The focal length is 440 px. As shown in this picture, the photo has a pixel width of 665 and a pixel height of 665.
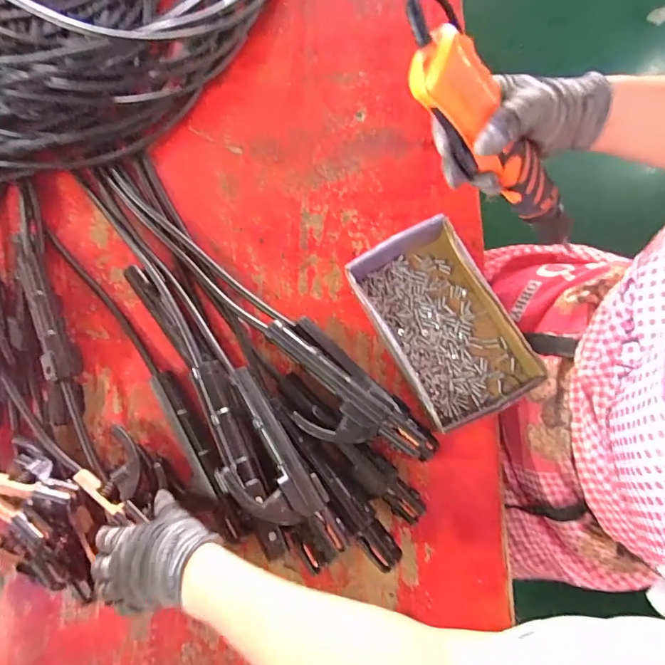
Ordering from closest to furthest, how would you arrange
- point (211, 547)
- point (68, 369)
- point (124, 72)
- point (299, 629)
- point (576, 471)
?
point (299, 629) < point (211, 547) < point (576, 471) < point (68, 369) < point (124, 72)

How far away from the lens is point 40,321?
0.494 meters

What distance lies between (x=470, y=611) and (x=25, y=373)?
1.783ft

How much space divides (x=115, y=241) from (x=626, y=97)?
55.2cm

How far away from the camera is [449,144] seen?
1.164ft

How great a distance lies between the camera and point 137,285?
0.509 meters

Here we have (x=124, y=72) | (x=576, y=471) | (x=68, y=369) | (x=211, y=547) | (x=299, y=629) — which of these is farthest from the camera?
(x=124, y=72)

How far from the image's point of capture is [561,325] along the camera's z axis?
48.8 cm

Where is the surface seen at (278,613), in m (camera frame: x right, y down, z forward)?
(-0.041, 0.209, 0.331)

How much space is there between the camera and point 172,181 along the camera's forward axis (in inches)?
22.18

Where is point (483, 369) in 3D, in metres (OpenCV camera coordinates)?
(0.163, 0.039, 0.478)

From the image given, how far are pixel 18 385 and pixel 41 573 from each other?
199 millimetres

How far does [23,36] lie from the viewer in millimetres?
590

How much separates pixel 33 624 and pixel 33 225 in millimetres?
459

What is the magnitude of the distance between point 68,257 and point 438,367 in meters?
0.475

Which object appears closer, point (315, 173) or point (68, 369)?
point (68, 369)

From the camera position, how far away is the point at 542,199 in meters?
0.393

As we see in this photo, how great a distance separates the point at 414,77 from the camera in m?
0.317

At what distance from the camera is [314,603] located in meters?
0.335

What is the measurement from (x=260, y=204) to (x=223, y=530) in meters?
0.374

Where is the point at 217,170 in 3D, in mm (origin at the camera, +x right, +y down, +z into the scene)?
(-146, -205, 564)

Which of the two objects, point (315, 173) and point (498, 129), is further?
point (315, 173)

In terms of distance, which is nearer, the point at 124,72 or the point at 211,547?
the point at 211,547
